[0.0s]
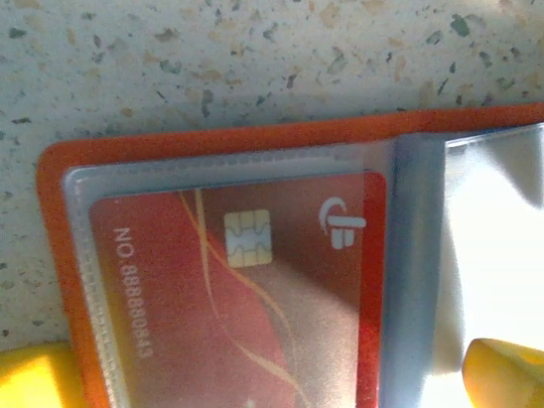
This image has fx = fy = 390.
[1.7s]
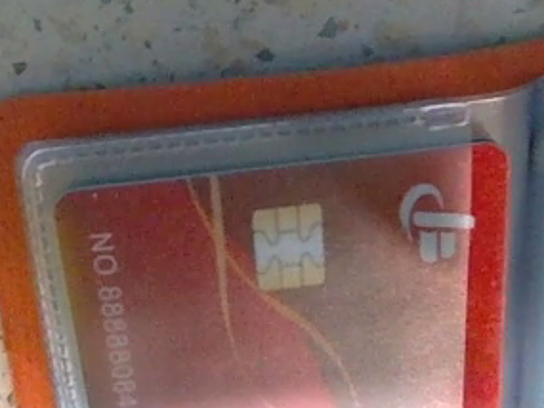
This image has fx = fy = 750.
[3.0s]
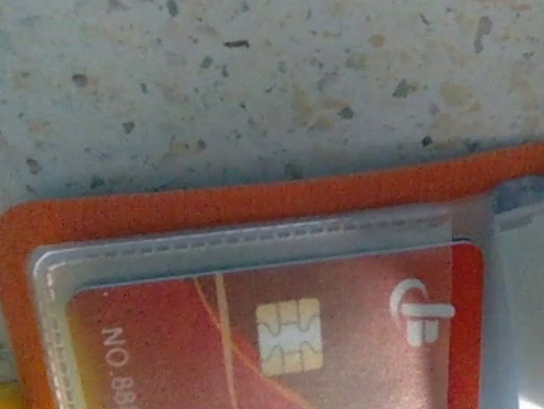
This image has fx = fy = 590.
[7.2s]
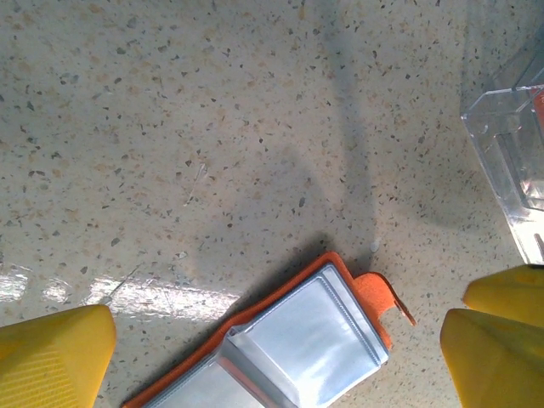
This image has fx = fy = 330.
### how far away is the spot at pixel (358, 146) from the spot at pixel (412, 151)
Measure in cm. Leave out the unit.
3.9

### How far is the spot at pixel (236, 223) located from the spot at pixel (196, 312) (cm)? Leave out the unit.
5.4

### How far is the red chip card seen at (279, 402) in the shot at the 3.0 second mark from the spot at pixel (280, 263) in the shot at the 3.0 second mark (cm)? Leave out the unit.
2.0

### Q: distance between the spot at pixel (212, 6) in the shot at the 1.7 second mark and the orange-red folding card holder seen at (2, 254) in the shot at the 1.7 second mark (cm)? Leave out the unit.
4.2

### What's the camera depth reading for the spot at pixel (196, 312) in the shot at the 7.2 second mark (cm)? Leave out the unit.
17.7

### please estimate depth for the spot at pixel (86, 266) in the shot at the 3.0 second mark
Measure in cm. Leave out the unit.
7.9

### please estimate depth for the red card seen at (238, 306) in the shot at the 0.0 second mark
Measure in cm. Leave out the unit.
7.7

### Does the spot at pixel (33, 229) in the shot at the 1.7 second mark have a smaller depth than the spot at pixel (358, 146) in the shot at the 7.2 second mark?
Yes.

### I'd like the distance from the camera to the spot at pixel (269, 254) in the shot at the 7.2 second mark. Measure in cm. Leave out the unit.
18.4

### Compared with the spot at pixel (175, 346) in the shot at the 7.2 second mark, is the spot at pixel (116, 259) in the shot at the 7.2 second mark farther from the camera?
No.

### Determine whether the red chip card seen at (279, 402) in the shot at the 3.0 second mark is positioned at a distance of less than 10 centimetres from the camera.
Yes.

